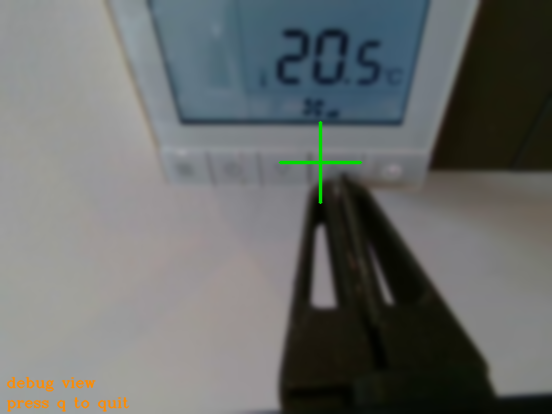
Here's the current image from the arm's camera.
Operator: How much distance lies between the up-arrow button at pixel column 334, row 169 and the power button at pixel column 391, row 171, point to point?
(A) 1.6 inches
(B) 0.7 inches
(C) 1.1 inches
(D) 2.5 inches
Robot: B
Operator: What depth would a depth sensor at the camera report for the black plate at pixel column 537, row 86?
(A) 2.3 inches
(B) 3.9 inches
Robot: B
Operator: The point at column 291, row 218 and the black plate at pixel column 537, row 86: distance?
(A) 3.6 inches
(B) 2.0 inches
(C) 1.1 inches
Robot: A
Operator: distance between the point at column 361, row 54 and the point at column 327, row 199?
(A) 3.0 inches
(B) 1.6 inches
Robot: B
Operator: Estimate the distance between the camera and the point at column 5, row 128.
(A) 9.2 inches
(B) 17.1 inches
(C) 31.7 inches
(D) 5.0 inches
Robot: D
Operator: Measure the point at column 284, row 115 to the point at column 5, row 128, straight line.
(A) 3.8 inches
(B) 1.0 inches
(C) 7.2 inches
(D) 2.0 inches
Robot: A
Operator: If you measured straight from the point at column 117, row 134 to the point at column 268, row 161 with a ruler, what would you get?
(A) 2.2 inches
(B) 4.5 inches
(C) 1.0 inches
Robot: A
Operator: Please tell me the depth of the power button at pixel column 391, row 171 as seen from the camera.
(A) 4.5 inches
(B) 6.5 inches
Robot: A
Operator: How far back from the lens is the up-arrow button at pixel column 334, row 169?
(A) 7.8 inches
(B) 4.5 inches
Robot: B
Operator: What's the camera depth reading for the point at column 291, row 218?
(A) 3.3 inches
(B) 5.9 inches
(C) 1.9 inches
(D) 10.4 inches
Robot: B
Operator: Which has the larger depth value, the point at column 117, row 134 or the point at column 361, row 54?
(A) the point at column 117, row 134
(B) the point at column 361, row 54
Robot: A
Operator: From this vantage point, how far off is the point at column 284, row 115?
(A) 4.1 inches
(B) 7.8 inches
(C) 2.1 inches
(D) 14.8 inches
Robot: A
